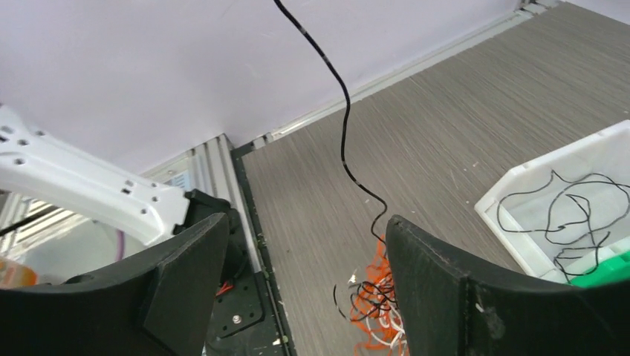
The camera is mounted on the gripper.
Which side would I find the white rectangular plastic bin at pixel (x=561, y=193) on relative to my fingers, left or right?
right
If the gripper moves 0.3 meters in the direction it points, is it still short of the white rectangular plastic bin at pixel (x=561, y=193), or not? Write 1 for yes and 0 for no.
0
